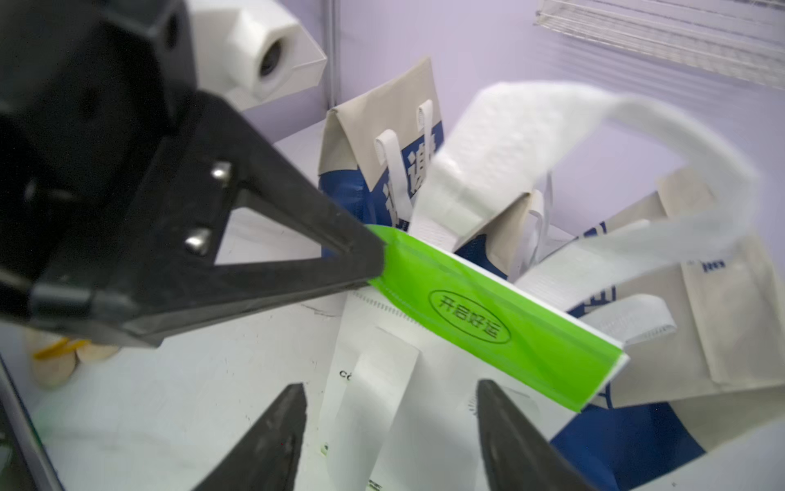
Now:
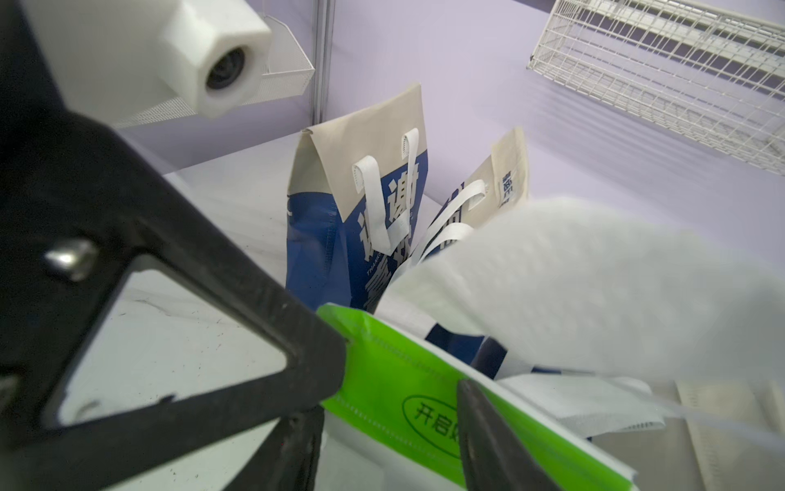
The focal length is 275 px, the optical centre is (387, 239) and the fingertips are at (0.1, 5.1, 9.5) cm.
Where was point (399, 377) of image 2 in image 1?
[426, 276]
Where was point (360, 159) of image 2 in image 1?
[381, 133]
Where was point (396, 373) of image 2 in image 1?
[423, 273]
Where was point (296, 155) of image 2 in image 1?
[324, 134]
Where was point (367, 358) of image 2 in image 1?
[400, 260]
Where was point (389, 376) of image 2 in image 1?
[417, 274]
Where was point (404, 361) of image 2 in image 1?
[428, 264]
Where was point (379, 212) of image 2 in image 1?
[401, 182]
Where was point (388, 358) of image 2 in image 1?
[416, 261]
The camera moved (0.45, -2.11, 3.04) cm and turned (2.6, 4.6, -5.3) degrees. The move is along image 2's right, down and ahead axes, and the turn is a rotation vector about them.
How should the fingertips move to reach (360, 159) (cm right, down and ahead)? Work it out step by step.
In image 1: (381, 133)
Lens distortion: small, but non-square pixels can throw off triangulation
Depth by eye: about 26.8 cm
Right of the camera: about -2.6 cm
Down from the camera: about -7.3 cm
From the fingertips = (right, down, depth) - fingertips = (-2.6, -7.3, 26.8) - (0.1, 5.1, 9.5) = (-2.7, -12.4, 17.3) cm
Would the fingertips close on that exact spot? no
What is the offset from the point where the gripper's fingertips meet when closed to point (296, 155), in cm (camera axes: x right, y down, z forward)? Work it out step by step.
In image 1: (324, 134)
Lens distortion: small
Without the rotation = (324, 134) rotated by (-2.6, -4.6, 5.3) degrees = (311, 140)
Parallax in x = 311 - 296 = 15 px
Pixels from centre = 311 - 387 = -76 px
Depth = (focal length * move right - pixels from centre * move ahead) / parallax = (275 * 0.45 - (-76) * 3.04) / 15 = (123.75 - (-231.04)) / 15 = 354.79 / 15 = 23.7 cm
Right of the camera: about -7.9 cm
Down from the camera: about -6.8 cm
From the fingertips = (right, down, depth) - fingertips = (-7.9, -6.8, 23.7) - (0.1, 5.1, 9.5) = (-8.0, -11.9, 14.2) cm
Would the fingertips close on that exact spot? no
